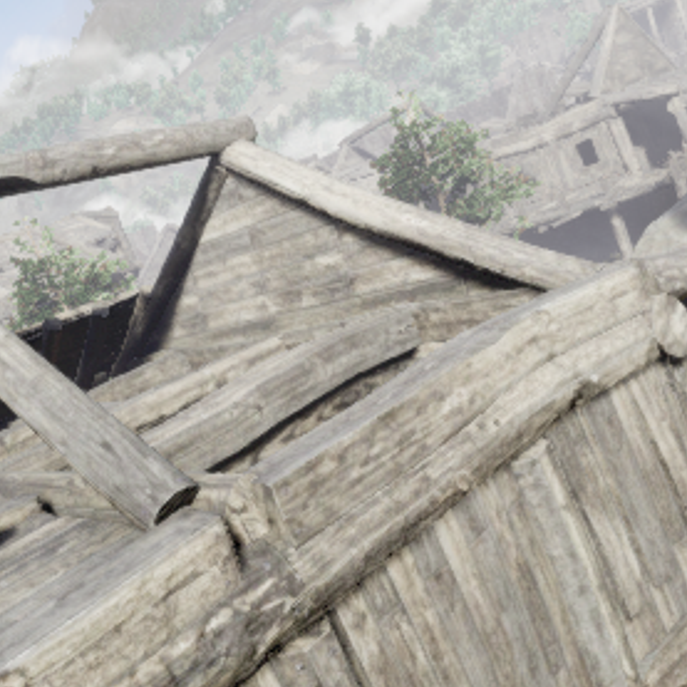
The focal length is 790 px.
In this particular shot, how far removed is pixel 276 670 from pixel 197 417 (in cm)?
299

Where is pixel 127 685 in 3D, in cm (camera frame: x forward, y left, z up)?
(365, 105, -167)

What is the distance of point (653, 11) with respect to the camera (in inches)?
3114

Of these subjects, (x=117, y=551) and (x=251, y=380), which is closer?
(x=117, y=551)

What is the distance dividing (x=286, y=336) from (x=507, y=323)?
4.45m

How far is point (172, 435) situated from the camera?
6.59m

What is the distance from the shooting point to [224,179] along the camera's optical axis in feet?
34.2

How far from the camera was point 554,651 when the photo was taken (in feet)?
19.6

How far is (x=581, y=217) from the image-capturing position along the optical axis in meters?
31.4

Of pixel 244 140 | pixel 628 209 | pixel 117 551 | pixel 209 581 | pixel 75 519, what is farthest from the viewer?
pixel 628 209

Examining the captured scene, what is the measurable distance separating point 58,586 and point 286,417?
374 centimetres

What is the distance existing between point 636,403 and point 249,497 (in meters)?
3.87

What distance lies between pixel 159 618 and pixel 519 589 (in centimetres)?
287

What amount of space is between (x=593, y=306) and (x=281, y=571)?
3.74 metres

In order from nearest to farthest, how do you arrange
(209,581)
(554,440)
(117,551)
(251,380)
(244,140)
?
1. (209,581)
2. (117,551)
3. (554,440)
4. (251,380)
5. (244,140)

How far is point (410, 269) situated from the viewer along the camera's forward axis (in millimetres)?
8848

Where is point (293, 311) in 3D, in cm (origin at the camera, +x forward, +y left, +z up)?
(1024, 70, 39)

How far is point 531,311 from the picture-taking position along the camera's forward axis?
6409 mm

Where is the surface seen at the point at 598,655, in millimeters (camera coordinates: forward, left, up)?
(6194, -1804, -2313)

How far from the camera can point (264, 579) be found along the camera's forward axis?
14.2 ft

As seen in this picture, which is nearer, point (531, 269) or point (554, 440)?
point (554, 440)

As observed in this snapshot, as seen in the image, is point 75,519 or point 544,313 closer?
point 75,519

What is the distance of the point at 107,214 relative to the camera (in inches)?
1434
